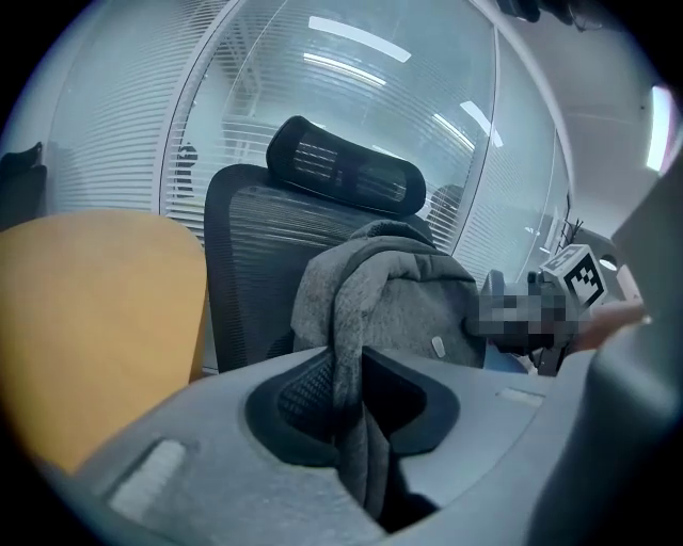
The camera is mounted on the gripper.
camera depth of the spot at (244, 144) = 31 cm
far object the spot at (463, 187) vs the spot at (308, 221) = the spot at (463, 187)
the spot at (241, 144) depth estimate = 31 cm
